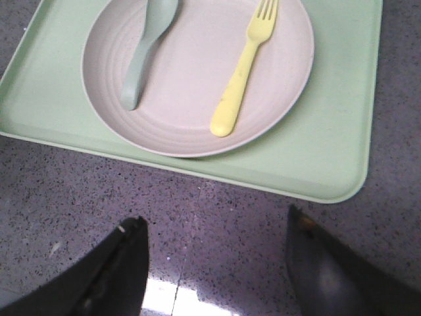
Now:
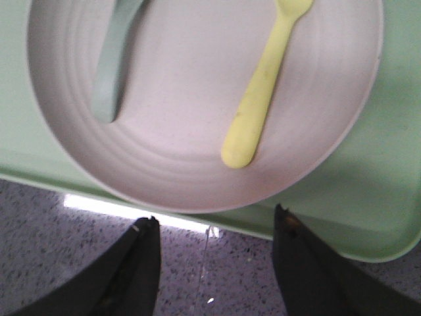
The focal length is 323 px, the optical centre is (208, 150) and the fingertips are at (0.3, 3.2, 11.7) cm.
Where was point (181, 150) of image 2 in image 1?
[181, 127]
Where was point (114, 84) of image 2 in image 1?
[137, 85]
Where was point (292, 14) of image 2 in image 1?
[256, 40]
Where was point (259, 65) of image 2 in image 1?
[235, 70]
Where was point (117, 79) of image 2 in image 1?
[139, 83]
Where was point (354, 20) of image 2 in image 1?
[298, 41]
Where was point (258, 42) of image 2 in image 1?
[235, 58]
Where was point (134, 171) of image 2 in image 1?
[147, 139]
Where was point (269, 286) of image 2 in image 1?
[247, 231]
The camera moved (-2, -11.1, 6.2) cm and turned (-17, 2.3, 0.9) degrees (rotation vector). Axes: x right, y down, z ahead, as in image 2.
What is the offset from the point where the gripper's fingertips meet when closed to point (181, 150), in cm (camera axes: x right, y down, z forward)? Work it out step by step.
In image 1: (181, 127)
Lens distortion: small
Without the rotation = (181, 127) rotated by (17, -2.3, -0.9) degrees = (164, 26)
Shift in y = 26 - 150 = -124 px
Pixels from centre = 26 - 150 = -124 px
Depth = (focal length · move down - pixels from centre · move ahead) / shift = (323 · (-11.1) - (-124) · 6.2) / (-124) = (-3585.3 - (-768.8)) / (-124) = -2816.5 / (-124) = 22.7 cm
Right of the camera = (x - centre x) · depth / focal length = (181 - 208) · 22.7 / 323 = -1.9 cm
Down from the camera = (y - centre y) · depth / focal length = (150 - 150) · 22.7 / 323 = 0.0 cm
Offset = (right, down, depth) - fingertips = (-1.9, 0.0, 22.7) - (0.3, 3.2, 11.7) = (-2.2, -3.2, 11.0) cm
If I closed now, would that point be between the fingertips? no
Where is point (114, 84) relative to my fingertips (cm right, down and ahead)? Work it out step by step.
In image 1: (137, 85)
Lens distortion: small
Without the rotation = (137, 85) rotated by (17, -2.3, -0.9) degrees = (112, -24)
Shift in y = -24 - 84 = -108 px
Pixels from centre = -24 - 150 = -174 px
Depth = (focal length · move down - pixels from centre · move ahead) / shift = (323 · (-11.1) - (-174) · 6.2) / (-108) = (-3585.3 - (-1078.8)) / (-108) = -2506.5 / (-108) = 23.2 cm
Right of the camera = (x - centre x) · depth / focal length = (114 - 208) · 23.2 / 323 = -6.8 cm
Down from the camera = (y - centre y) · depth / focal length = (84 - 150) · 23.2 / 323 = -4.7 cm
Offset = (right, down, depth) - fingertips = (-6.8, -4.7, 23.2) - (0.3, 3.2, 11.7) = (-7.1, -7.9, 11.5) cm
If I closed now, would that point be between the fingertips? no
